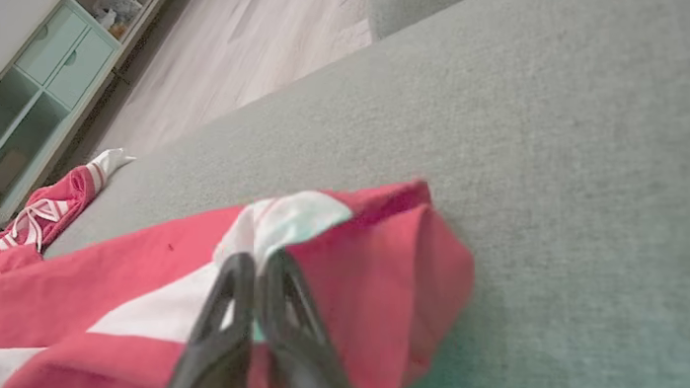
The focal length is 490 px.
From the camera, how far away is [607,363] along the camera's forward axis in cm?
11.9

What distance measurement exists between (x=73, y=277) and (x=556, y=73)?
0.672 feet

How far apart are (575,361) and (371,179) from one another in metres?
0.103

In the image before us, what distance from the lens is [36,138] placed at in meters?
2.010

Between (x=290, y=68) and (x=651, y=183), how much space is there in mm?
1215

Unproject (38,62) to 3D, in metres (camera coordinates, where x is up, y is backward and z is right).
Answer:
(0.561, -1.886, -1.279)

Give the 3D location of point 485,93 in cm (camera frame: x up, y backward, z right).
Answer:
(3.8, -20.3, 5.3)

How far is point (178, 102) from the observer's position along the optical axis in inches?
68.31

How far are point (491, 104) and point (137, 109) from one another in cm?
208.8

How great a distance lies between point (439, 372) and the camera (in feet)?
0.452

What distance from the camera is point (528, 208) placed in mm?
156

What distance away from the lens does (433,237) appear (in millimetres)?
134

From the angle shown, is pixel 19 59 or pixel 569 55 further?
pixel 19 59

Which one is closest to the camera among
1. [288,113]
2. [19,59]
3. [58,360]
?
[58,360]

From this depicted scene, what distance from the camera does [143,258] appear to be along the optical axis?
0.191 m

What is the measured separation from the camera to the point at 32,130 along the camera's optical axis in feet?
6.593

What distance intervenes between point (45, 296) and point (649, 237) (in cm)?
21.2

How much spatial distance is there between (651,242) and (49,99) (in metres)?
2.284

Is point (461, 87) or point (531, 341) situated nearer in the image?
point (531, 341)

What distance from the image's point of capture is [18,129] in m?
1.944

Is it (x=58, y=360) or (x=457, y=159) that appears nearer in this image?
(x=58, y=360)

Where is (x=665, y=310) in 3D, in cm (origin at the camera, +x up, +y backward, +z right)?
(-2.6, -12.0, 7.1)

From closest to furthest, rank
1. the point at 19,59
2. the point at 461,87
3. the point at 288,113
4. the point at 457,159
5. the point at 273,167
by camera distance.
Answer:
1. the point at 457,159
2. the point at 461,87
3. the point at 273,167
4. the point at 288,113
5. the point at 19,59
